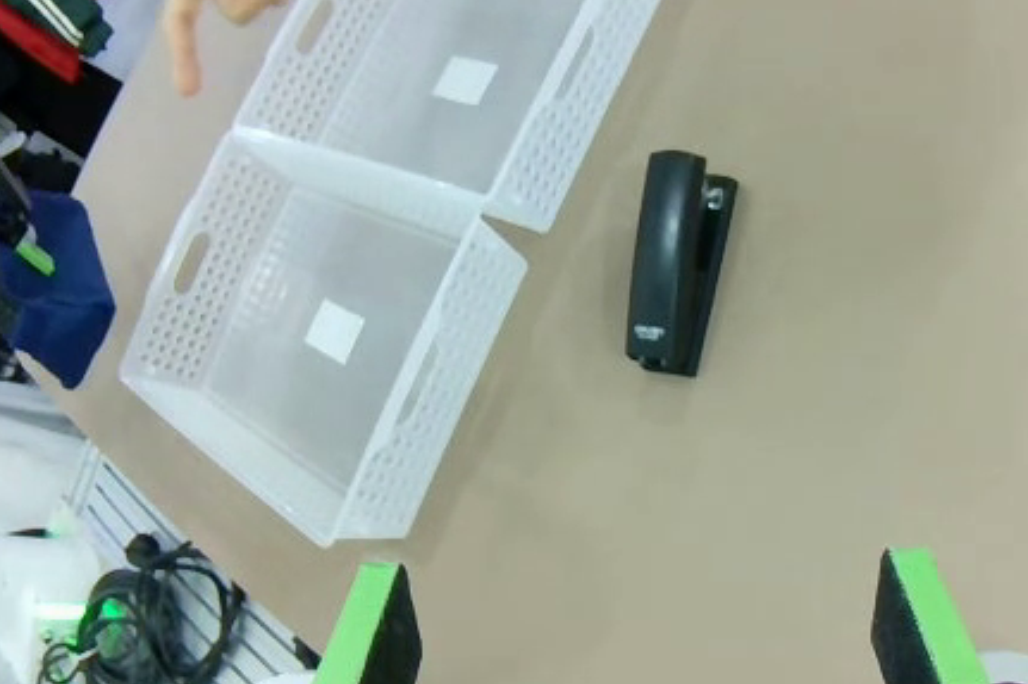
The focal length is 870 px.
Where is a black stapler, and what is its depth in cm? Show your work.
Location: (688, 206)
Edges: (658, 369), (696, 156)
Span in pixels = √((696 - 658)² + (369 - 156)²) = 216 px
Physical span ≈ 11.4 cm
Distance = focal length · physical span / span in pixels = 870 · 11.4 / 216 = 45.9 cm
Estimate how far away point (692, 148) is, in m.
0.519
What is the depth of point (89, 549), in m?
0.871
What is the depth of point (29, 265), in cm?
52.5
